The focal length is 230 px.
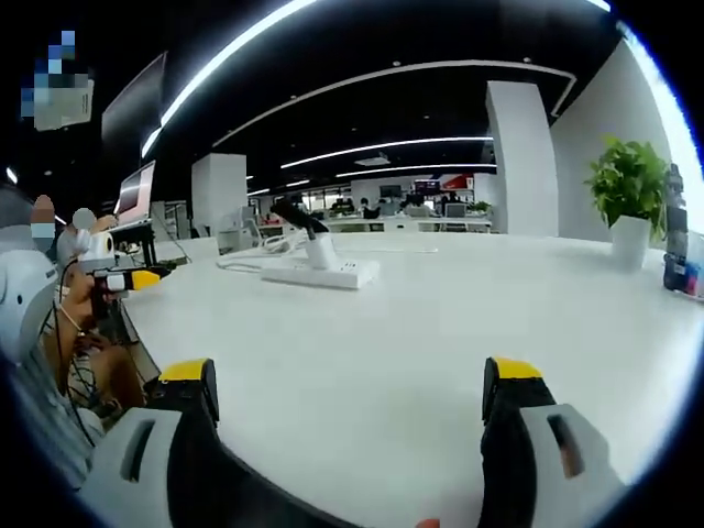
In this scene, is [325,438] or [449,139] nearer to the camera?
[325,438]

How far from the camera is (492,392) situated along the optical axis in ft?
0.242

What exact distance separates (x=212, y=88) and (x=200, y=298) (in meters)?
3.428

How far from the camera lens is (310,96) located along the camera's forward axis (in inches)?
108.07

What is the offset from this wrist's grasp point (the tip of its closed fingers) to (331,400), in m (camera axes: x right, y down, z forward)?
(-0.023, 0.032, 0.001)

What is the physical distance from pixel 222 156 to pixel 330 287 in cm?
528.0

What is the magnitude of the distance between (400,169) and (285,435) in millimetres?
5806

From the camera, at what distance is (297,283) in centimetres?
38.9

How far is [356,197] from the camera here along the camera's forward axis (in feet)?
17.777

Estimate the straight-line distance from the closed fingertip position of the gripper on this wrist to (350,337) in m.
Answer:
0.084

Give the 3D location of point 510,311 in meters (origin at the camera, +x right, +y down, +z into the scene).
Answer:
(0.184, 0.056, 0.216)

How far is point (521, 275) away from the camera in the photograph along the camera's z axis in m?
0.333

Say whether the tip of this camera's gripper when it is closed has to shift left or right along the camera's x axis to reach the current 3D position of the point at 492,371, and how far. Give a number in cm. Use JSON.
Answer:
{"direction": "right", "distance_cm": 5.4}

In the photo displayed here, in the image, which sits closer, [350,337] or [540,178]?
[350,337]

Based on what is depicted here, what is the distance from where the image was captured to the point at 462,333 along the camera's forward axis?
0.193m

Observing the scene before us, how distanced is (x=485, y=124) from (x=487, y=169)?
1562 mm

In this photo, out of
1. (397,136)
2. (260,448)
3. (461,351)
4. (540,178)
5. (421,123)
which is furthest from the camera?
(397,136)

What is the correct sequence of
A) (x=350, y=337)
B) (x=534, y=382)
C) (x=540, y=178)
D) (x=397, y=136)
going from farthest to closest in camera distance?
1. (x=397, y=136)
2. (x=540, y=178)
3. (x=350, y=337)
4. (x=534, y=382)

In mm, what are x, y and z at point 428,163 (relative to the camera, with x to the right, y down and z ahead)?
(1884, -2413, 5038)

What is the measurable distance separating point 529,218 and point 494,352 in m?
2.736

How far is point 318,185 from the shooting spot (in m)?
5.292

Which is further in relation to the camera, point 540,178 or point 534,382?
point 540,178

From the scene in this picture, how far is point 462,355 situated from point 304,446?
13.5 centimetres

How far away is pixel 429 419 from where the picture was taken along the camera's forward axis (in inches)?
4.14

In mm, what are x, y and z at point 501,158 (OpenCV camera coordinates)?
(1810, -1253, 2160)

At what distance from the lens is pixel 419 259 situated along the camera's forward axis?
1.704 ft

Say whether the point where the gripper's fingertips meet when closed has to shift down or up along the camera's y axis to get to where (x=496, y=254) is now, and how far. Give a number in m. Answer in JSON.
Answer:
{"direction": "up", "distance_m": 0.077}
